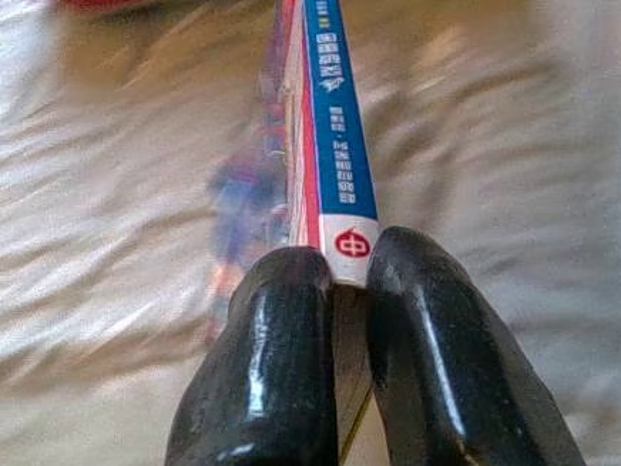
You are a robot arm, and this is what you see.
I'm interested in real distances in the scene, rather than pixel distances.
Question: Please compute the straight-line distance between the point at (x=472, y=93) and the point at (x=393, y=252). No need to be exact.
Answer: 380 millimetres

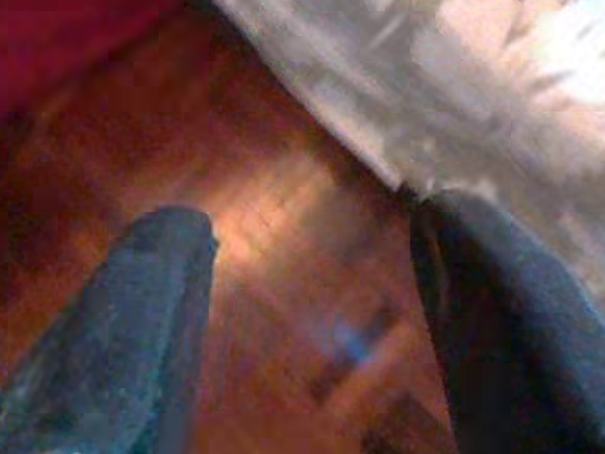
Question: Please compute the straight-line distance between the point at (x=38, y=212) and the flowered bedsheet at (x=514, y=76). No need to be exact.
Answer: 677 millimetres

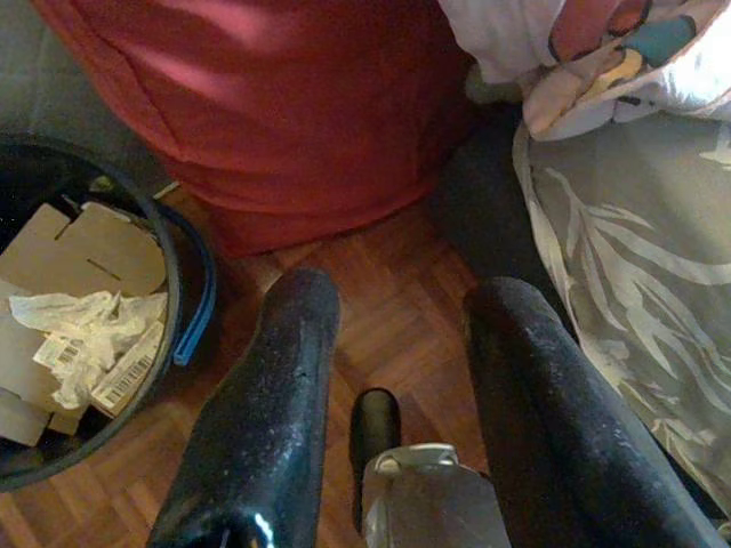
Question: Please compute the straight-line distance between the wood parquet floor at (x=377, y=274) and the dark bin at (x=171, y=285). No need to be exact.
Answer: 352 millimetres

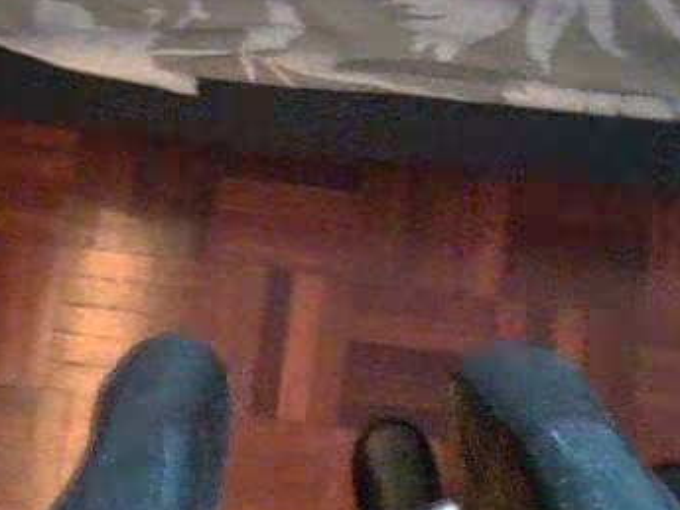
Question: Please compute the straight-line distance between the point at (x=351, y=201) and the parquet floor at (x=40, y=304). No need to be exact.
Answer: 281 millimetres

